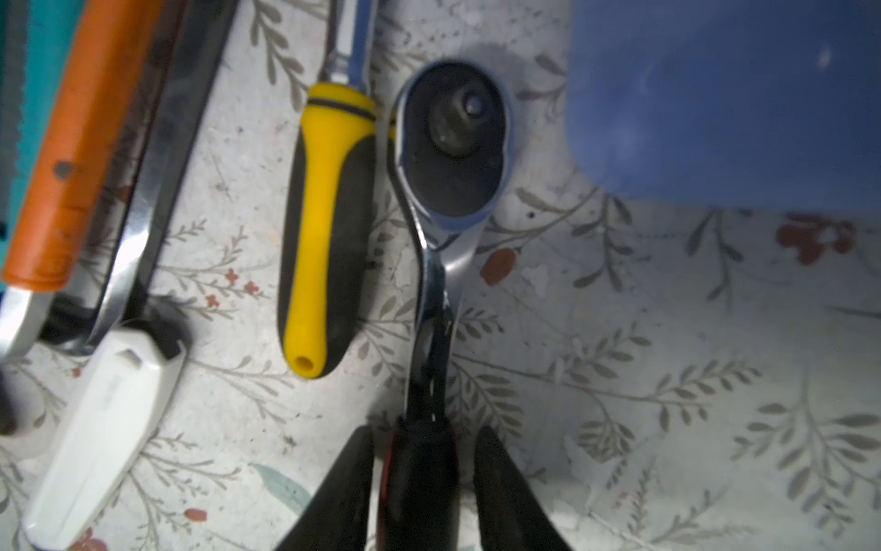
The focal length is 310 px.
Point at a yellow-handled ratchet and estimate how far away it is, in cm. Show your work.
Pixel: (328, 215)
Edge pixels: (290, 184), (373, 192)
Apparent size = sqrt((373 - 290)**2 + (192 - 184)**2) = 83 px
True size ~ 1.9 cm
Depth = focal length * true size / apparent size = 310 * 1.9 / 83 = 7.1 cm
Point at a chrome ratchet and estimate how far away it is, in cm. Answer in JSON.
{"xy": [453, 143], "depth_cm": 6.5}
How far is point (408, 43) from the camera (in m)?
0.076
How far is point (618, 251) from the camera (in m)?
0.082
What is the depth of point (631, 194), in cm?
7.8
